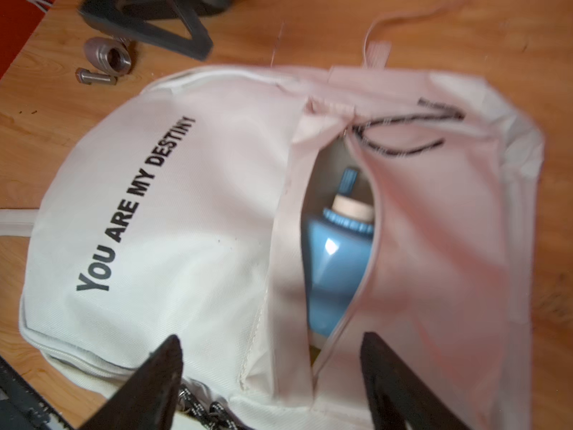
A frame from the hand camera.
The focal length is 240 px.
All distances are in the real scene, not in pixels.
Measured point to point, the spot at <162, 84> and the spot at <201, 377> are 26.0 centimetres apart.
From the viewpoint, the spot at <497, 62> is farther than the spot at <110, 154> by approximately 7.3 centimetres.
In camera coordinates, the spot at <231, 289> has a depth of 15.0 centimetres.
